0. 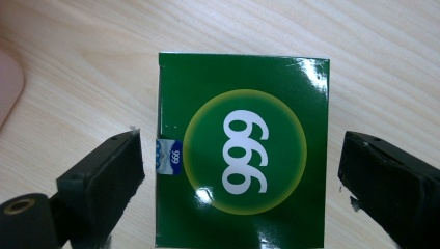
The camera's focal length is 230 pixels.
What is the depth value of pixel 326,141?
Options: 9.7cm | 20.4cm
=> 9.7cm
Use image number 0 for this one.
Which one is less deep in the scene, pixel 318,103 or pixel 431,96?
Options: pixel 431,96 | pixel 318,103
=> pixel 318,103
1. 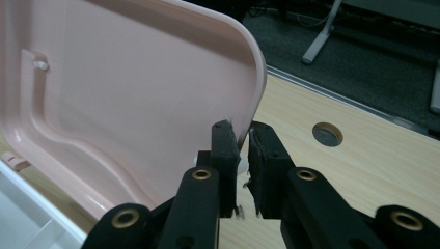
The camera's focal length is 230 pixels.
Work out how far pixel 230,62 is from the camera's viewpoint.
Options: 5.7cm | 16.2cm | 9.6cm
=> 16.2cm
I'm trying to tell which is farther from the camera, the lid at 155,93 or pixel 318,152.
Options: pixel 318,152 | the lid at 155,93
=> pixel 318,152
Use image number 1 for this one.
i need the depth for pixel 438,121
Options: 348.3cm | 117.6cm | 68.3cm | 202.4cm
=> 117.6cm
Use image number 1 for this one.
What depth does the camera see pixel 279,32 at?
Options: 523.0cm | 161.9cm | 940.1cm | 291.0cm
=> 161.9cm
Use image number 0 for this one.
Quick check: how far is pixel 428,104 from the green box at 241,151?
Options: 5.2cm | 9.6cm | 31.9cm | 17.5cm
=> 17.5cm
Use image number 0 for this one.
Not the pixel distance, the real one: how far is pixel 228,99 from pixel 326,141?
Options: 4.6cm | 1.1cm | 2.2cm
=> 4.6cm
